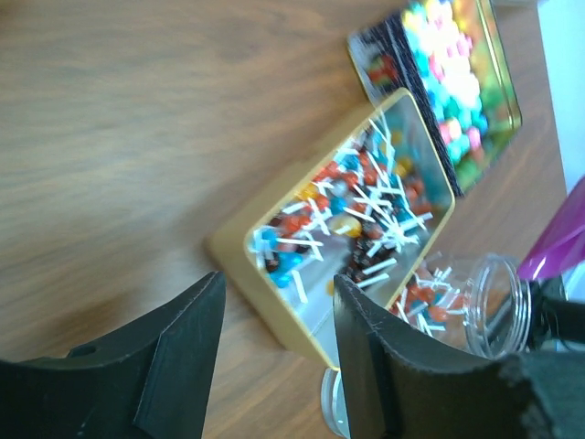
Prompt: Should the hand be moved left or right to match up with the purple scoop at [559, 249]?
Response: I'd say right.

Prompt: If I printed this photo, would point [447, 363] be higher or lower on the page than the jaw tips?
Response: Point [447, 363] is lower in the photo.

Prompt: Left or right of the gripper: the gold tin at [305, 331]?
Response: The answer is right.

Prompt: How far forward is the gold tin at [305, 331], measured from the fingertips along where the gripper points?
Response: 1.5cm or so.

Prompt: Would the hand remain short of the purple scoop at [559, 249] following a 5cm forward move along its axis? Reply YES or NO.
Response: YES

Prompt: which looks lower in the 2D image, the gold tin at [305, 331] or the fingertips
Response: The gold tin at [305, 331] is lower in the 2D image.

